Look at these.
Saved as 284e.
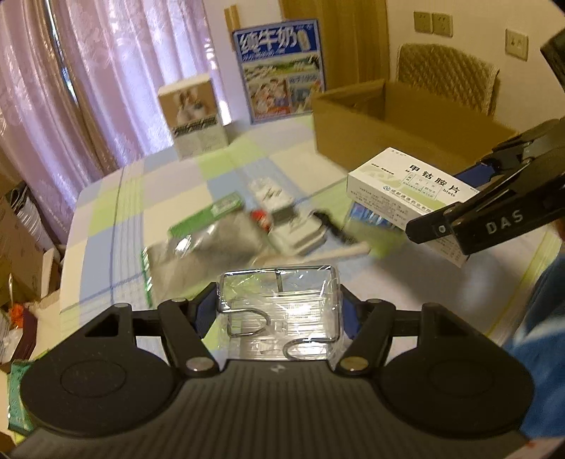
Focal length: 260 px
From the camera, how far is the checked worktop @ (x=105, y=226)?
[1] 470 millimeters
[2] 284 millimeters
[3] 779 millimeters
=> [1] 470 millimeters
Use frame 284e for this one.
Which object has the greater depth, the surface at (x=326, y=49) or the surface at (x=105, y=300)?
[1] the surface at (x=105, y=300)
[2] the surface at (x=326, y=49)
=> [2] the surface at (x=326, y=49)
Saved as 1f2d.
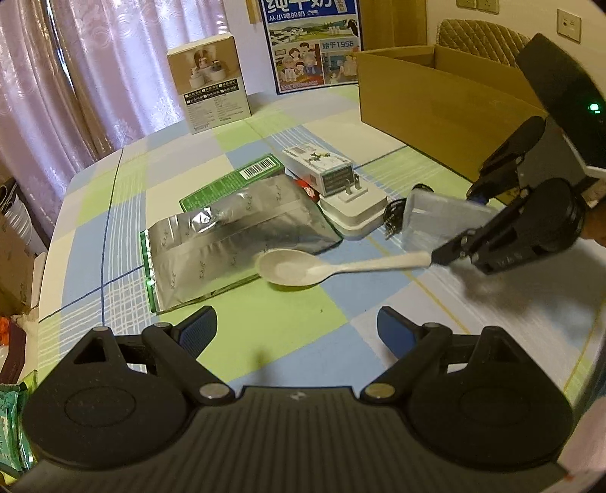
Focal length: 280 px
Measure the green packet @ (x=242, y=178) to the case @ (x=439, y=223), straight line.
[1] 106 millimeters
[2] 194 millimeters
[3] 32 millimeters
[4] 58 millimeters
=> [2] 194 millimeters
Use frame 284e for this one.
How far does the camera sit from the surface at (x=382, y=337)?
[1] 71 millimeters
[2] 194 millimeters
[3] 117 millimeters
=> [1] 71 millimeters
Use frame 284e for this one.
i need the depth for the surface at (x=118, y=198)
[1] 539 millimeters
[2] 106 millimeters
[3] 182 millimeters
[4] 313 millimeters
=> [1] 539 millimeters
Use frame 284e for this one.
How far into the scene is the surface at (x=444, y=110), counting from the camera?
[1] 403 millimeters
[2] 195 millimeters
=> [1] 403 millimeters
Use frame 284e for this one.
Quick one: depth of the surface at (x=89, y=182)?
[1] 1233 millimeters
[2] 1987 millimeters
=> [1] 1233 millimeters
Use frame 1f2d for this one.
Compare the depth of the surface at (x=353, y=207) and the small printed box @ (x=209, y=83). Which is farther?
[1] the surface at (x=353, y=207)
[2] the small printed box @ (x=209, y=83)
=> [2] the small printed box @ (x=209, y=83)
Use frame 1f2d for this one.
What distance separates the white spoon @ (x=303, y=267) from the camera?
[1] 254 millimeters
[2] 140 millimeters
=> [1] 254 millimeters
